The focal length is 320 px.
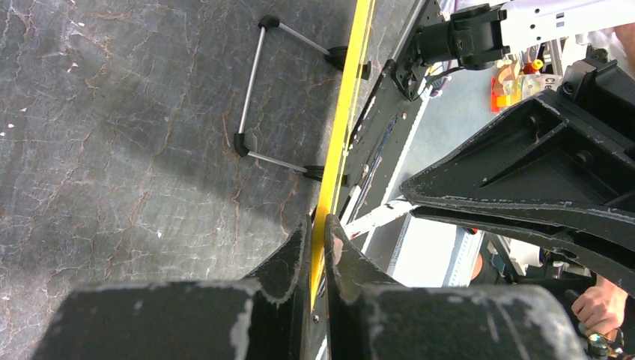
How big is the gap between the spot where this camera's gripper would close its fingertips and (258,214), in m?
0.23

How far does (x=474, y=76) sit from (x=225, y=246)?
2.234ft

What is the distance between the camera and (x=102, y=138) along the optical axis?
0.26 m

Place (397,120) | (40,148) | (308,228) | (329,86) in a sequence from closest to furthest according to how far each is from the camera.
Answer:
(308,228), (40,148), (329,86), (397,120)

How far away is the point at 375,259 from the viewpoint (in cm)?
52.7

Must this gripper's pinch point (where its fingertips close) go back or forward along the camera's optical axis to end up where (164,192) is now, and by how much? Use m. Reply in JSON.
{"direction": "forward", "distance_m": 0.148}

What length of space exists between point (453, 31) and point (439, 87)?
5.51 inches

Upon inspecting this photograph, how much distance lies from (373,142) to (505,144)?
34.0 centimetres

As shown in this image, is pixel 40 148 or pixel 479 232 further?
pixel 479 232

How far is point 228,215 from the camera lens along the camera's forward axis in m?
0.34

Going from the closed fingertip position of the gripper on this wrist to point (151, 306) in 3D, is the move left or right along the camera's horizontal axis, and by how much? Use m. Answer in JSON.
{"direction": "left", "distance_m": 0.016}

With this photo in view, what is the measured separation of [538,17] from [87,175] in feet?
1.75

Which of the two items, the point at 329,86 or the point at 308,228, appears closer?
the point at 308,228

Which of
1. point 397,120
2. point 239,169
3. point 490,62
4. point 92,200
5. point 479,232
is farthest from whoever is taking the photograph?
point 479,232

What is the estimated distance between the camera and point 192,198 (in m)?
0.32

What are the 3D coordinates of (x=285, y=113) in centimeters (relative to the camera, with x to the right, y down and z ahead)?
(-4.4, -8.0, 38.4)

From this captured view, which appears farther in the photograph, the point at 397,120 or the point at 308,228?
the point at 397,120

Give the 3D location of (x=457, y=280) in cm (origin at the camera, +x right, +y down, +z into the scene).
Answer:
(30.4, 22.3, 72.2)

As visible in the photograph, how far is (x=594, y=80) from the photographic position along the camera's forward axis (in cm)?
14.3

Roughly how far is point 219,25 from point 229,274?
25.8 centimetres

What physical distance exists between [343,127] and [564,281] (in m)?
1.06

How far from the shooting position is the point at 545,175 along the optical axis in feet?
0.50

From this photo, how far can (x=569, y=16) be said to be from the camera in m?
0.40

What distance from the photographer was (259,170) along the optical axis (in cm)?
36.5

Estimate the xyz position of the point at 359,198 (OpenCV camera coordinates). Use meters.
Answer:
(0.057, 0.026, 0.491)

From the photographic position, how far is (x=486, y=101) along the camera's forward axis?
811mm

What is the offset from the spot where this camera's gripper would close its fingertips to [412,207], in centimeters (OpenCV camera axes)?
(5.2, -0.4, 2.8)
